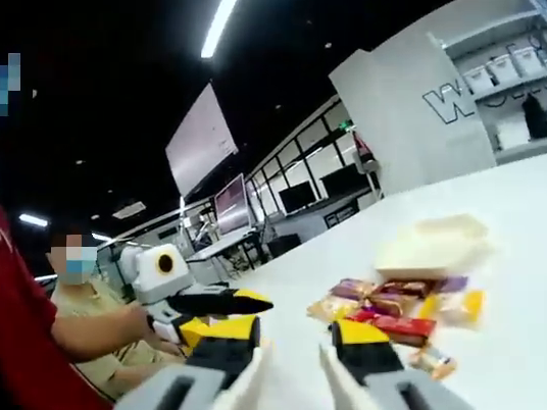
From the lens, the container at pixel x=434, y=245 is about 0.30 metres away.
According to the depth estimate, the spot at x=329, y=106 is 3.52 metres from the camera.
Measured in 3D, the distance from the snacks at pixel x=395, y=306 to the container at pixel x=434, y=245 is 0.19 metres.
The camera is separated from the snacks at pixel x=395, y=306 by 0.20 metres.
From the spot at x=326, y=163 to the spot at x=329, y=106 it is 1.15 metres.
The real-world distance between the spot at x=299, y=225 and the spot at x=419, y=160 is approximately 1.74 metres.
